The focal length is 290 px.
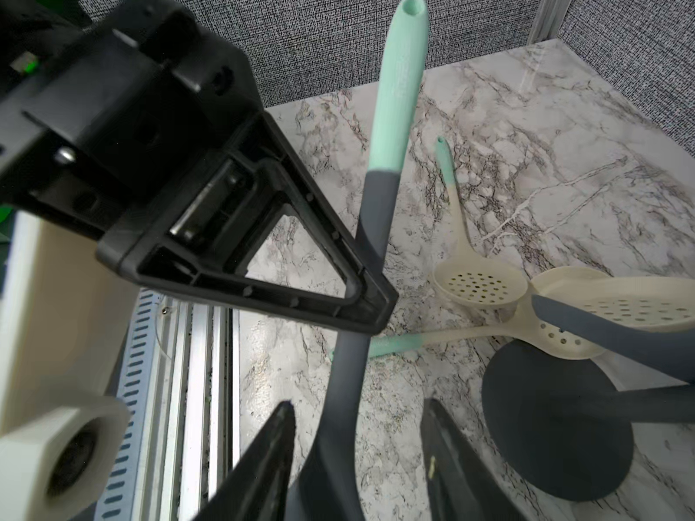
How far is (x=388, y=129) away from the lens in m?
0.120

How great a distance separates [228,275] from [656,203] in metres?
0.581

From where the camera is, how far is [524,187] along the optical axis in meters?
0.447

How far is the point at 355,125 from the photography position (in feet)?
1.868

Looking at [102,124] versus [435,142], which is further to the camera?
[435,142]

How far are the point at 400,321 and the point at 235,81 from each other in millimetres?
328

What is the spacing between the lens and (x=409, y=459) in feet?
0.995

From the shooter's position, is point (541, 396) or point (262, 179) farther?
point (541, 396)

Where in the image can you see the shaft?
(341, 407)

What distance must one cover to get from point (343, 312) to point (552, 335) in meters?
0.330

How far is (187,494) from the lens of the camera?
1.038 feet

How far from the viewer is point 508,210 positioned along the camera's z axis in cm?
43.1

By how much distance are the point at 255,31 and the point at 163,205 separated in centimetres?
64.9

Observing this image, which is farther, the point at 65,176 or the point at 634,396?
the point at 634,396

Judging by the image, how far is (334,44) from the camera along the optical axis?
622 millimetres

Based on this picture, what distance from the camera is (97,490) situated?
0.123 m

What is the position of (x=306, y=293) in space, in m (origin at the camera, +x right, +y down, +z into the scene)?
(-0.014, 0.011, 0.103)

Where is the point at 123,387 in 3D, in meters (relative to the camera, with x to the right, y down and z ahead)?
(-0.280, 0.147, 0.380)
